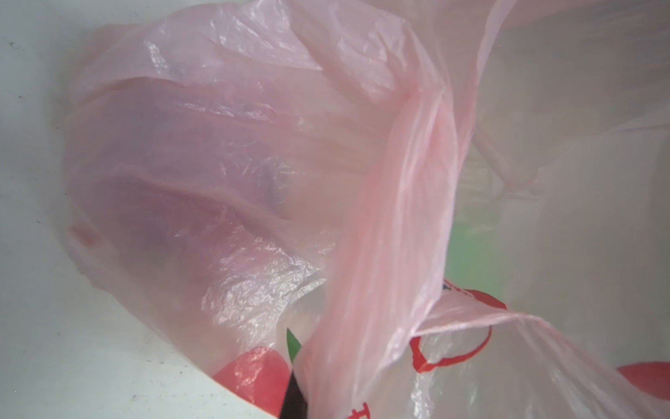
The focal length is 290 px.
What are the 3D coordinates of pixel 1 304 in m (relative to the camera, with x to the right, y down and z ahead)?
(-0.147, 0.039, 0.111)

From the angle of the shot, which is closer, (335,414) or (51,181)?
(335,414)

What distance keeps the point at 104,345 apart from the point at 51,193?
79 mm

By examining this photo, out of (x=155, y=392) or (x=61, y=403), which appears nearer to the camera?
(x=61, y=403)

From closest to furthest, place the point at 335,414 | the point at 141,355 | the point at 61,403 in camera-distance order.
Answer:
the point at 335,414 → the point at 61,403 → the point at 141,355

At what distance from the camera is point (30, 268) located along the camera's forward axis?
121 mm

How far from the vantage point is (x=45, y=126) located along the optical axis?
13.7cm

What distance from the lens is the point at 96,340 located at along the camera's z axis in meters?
0.135

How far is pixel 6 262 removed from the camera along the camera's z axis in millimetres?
114

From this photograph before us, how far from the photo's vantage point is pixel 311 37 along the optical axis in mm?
104

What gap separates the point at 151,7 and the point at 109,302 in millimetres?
200

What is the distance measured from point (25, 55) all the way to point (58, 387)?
15.9 centimetres

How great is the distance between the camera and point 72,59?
154mm

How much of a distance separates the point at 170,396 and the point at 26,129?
0.156m

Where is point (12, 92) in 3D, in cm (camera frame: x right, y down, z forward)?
(-16.3, -5.5, 12.8)

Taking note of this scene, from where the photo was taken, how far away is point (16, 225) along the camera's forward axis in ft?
0.392

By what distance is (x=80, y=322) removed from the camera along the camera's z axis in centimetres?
13.1

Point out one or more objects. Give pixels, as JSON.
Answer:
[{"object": "film", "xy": [209, 165]}, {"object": "gathered handle strap", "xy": [385, 231]}]
